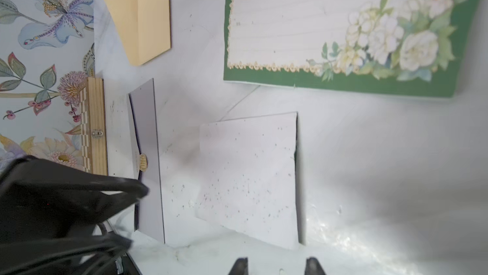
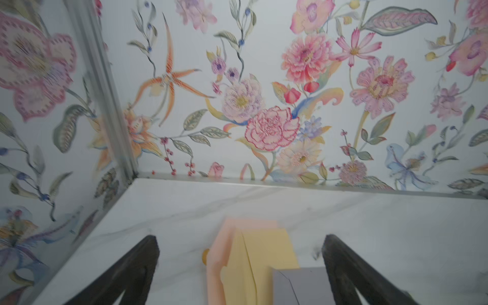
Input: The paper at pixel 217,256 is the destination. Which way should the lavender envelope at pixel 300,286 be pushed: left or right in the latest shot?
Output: Left.
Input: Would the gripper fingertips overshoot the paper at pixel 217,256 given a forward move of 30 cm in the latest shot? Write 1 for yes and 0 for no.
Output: 1
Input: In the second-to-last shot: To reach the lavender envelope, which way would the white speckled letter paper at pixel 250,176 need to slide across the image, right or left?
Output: Left.
